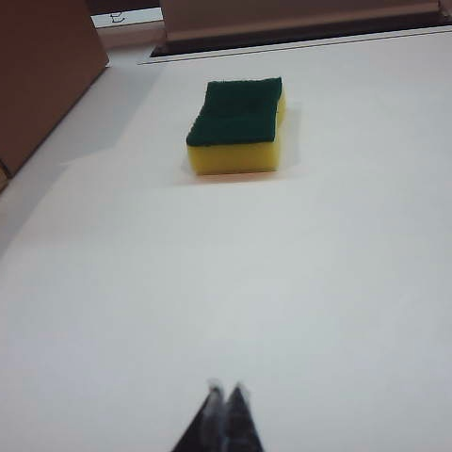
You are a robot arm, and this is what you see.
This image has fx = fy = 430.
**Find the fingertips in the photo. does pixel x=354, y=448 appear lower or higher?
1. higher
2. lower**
2

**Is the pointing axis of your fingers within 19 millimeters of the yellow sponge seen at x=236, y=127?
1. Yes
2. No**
2

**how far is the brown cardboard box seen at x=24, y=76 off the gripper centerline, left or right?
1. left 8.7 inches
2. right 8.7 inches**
1

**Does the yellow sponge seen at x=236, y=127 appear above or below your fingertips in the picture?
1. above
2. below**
1

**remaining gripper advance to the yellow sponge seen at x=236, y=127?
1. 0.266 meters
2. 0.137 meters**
1

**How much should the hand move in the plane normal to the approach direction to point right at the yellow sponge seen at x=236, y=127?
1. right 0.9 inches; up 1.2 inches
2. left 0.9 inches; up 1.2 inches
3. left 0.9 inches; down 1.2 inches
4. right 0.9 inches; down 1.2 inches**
3

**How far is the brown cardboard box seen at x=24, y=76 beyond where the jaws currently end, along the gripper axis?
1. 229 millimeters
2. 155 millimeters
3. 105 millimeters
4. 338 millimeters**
4

